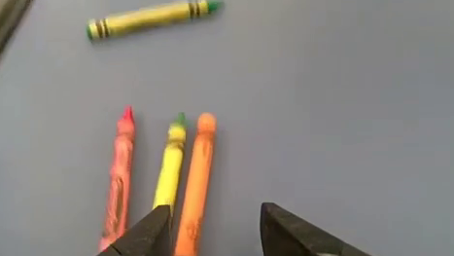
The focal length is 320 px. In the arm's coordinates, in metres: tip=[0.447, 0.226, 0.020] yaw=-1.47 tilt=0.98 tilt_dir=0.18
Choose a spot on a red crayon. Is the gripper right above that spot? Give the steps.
Red crayon: at (117, 176)
Where the gripper would land: (218, 243)
Offset right in the image: about -0.041 m
Offset up in the image: about 0.028 m
Image right, in the arm's axes = (cos(yaw), sin(yaw)) = (cos(-1.47), sin(-1.47)) = (0.101, -0.995)
Image up, in the arm's axes = (-sin(yaw), cos(yaw)) = (0.995, 0.101)
Move = offset right * image right + offset up * image up = -0.041 * (0.101, -0.995) + 0.028 * (0.995, 0.101) = (0.024, 0.044) m
Goal = tip + move = (0.447, 0.226) + (0.024, 0.044) = (0.471, 0.270) m
Length of the move = sqrt(0.024^2 + 0.044^2) = 0.050 m
Lined up (within 0.02 m)? 0.050 >= 0.02, so no
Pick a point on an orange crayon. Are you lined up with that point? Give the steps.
Orange crayon: at (192, 208)
Where the gripper would land: (218, 243)
Offset right in the image: about -0.009 m
Offset up in the image: about 0.011 m
Image right, in the arm's axes = (cos(yaw), sin(yaw)) = (cos(-1.47), sin(-1.47)) = (0.101, -0.995)
Image up, in the arm's axes = (-sin(yaw), cos(yaw)) = (0.995, 0.101)
Move = offset right * image right + offset up * image up = -0.009 * (0.101, -0.995) + 0.011 * (0.995, 0.101) = (0.010, 0.010) m
Goal = tip + move = (0.447, 0.226) + (0.010, 0.010) = (0.457, 0.236) m
Length of the move = sqrt(0.010^2 + 0.010^2) = 0.014 m
Lined up (within 0.02 m)? 0.014 < 0.02, so yes
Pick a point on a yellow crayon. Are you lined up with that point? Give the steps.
Yellow crayon: at (167, 164)
Where the gripper would land: (218, 243)
Offset right in the image: about -0.020 m
Offset up in the image: about 0.033 m
Image right, in the arm's axes = (cos(yaw), sin(yaw)) = (cos(-1.47), sin(-1.47)) = (0.101, -0.995)
Image up, in the arm's axes = (-sin(yaw), cos(yaw)) = (0.995, 0.101)
Move = offset right * image right + offset up * image up = -0.020 * (0.101, -0.995) + 0.033 * (0.995, 0.101) = (0.031, 0.023) m
Goal = tip + move = (0.447, 0.226) + (0.031, 0.023) = (0.478, 0.249) m
Length of the move = sqrt(0.031^2 + 0.023^2) = 0.039 m
Lined up (within 0.02 m)? 0.039 >= 0.02, so no
